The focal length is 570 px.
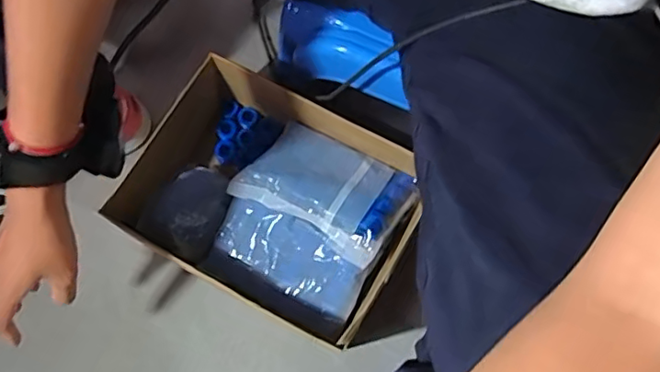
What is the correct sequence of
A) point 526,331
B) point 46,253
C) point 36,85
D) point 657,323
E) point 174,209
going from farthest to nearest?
point 174,209, point 46,253, point 36,85, point 526,331, point 657,323

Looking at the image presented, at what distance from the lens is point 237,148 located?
28.67 inches

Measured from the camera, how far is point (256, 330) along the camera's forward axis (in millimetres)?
700

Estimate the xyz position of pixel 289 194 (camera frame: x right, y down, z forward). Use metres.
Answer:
(-0.045, 0.010, 0.626)

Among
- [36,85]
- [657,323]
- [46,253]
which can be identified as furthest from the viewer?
[46,253]

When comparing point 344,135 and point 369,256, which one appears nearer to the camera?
point 369,256

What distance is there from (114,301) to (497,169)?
1.804 ft

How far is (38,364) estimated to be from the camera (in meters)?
0.671

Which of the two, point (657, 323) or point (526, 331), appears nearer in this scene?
point (657, 323)

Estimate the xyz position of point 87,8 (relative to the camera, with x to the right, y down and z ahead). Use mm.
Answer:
(-157, -114, 367)

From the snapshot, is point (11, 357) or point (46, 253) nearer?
point (46, 253)

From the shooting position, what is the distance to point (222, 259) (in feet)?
2.105

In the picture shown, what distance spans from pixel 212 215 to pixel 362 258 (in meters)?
0.184

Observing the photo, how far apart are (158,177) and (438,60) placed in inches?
14.21

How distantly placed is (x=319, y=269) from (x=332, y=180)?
0.325 feet

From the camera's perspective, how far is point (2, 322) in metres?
0.490

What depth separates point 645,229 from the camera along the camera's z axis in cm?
19.9

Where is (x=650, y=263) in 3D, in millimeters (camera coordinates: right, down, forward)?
(108, 26, 191)

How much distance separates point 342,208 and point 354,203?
0.015 metres

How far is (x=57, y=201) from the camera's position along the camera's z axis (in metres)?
0.449

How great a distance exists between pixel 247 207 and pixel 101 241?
0.696 ft

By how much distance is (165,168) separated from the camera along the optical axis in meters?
0.657

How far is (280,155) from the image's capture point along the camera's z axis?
0.652 meters
